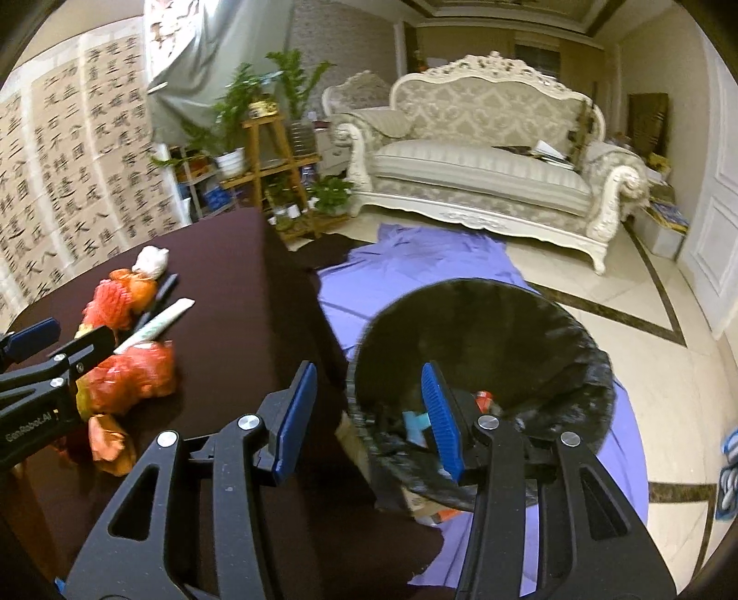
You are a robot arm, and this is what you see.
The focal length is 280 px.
Q1. Estimate depth: the spot at pixel 218,239.
A1. ~34 cm

Q2. Estimate depth: the spot at pixel 327,96.
A2. ~246 cm

Q3. Estimate depth: the spot at pixel 174,276.
A3. ~26 cm

Q4. Estimate depth: the spot at pixel 445,261.
A4. ~133 cm

Q5. Estimate depth: the spot at pixel 370,207.
A5. ~189 cm

Q6. Estimate depth: the spot at pixel 160,215.
A6. ~99 cm

Q7. Tell me the distance from the camera to the spot at pixel 314,202.
A7. ~156 cm

